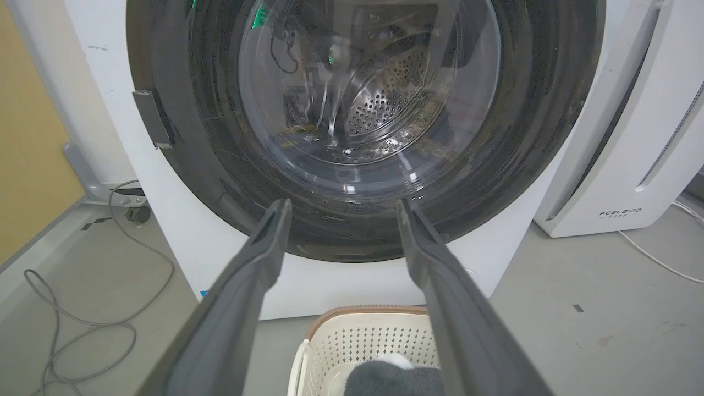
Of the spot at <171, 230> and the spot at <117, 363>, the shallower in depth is the spot at <171, 230>.
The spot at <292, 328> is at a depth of 55.8 cm.
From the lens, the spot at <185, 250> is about 41.9 cm away.
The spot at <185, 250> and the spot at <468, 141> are 45.4 cm apart.
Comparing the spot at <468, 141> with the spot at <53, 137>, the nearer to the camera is the spot at <468, 141>.
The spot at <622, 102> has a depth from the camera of 54.8 cm.
